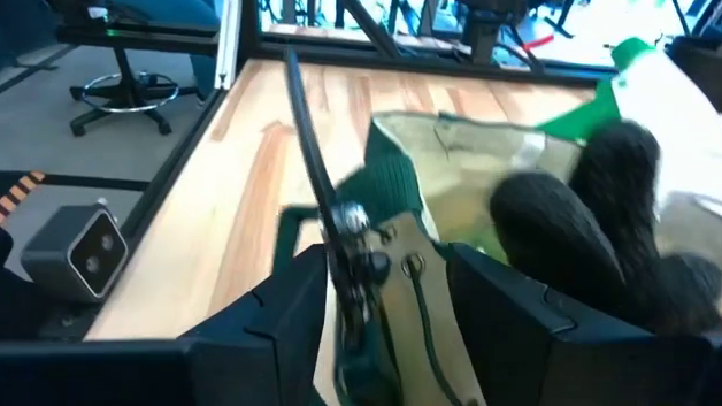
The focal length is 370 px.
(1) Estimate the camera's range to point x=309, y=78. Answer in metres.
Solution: 0.533 metres
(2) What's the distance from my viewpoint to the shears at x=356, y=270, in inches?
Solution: 4.1 inches
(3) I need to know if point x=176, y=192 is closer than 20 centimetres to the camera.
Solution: No
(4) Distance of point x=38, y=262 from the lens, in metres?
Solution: 0.202 metres
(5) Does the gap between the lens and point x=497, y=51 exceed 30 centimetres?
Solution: Yes
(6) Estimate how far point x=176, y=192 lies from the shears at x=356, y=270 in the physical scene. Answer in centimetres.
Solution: 27.7 centimetres
